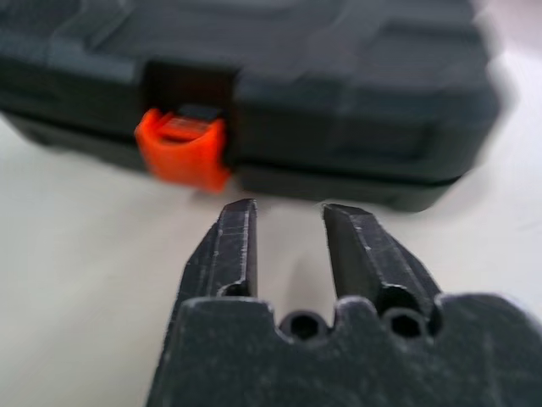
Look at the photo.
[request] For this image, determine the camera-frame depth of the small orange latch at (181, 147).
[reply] 0.12 m
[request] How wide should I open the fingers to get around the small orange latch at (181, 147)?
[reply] 0.03 m
